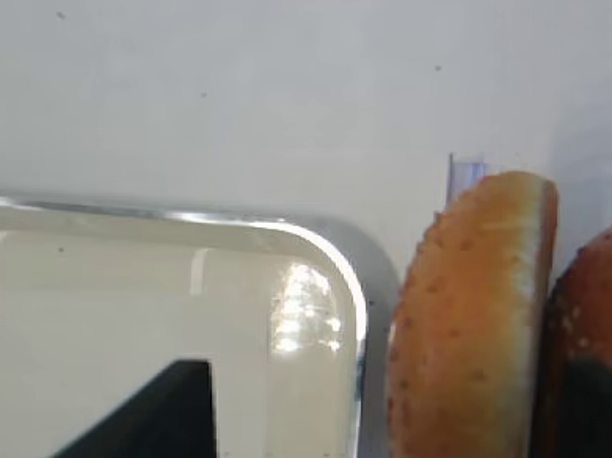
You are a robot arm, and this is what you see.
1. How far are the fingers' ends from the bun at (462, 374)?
1.5 centimeters.
